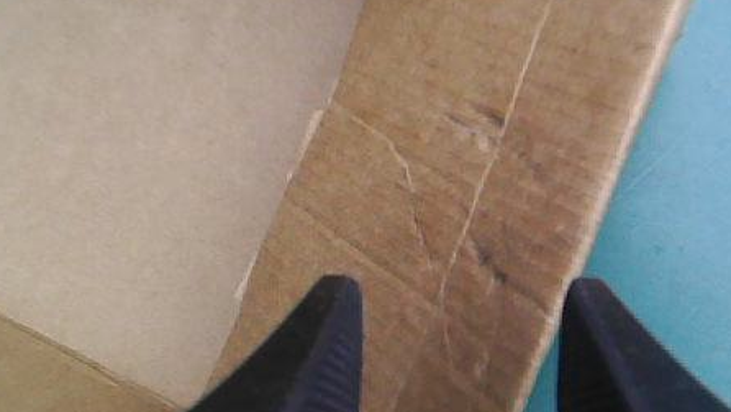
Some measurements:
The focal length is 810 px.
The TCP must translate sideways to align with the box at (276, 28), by 7 centimetres left.
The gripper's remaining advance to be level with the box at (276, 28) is 19 centimetres.
